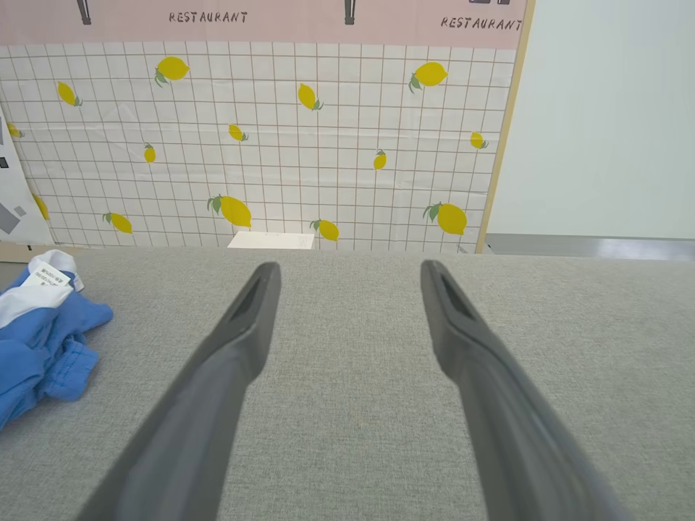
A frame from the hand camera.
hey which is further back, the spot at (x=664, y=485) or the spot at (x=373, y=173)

the spot at (x=373, y=173)

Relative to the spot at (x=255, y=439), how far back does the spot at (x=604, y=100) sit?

approximately 73.0 cm

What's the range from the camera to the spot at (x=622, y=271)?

approximately 44.2 cm

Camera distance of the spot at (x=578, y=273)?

approximately 43.2 cm

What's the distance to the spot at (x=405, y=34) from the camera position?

approximately 74.2 cm

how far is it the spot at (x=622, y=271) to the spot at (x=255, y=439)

approximately 46.6 cm

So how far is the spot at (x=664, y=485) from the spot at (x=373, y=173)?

approximately 78.3 cm

